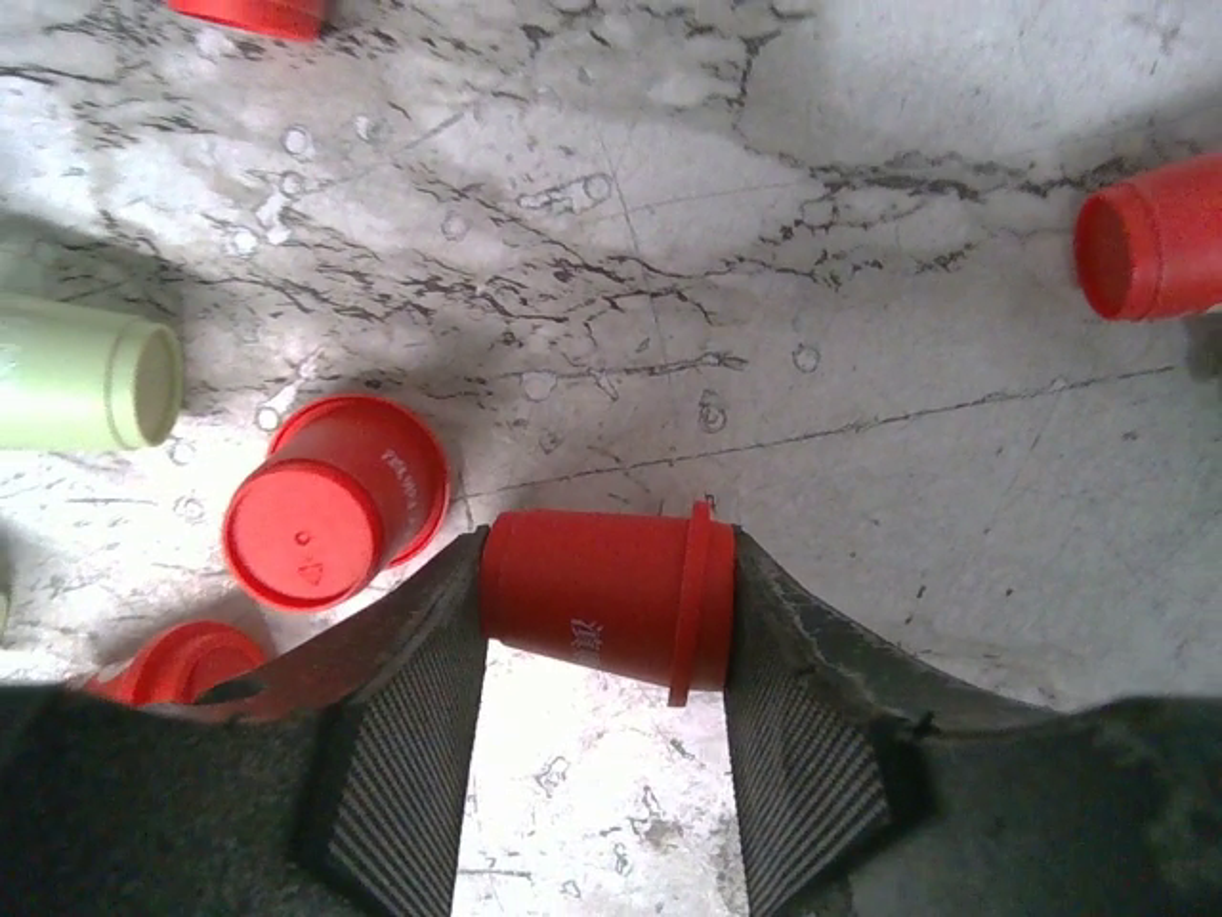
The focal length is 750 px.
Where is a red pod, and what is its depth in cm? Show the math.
Location: (1148, 237)
Edges: (1148, 172), (1148, 318)
Span in pixels = 318 - 172 = 146 px
Physical span: about 2.5 cm
Distance from the camera = focal length * physical span / span in pixels = 750 * 2.5 / 146 = 12.8 cm
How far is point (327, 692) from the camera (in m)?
0.073
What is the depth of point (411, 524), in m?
0.135
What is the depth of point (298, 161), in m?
0.146
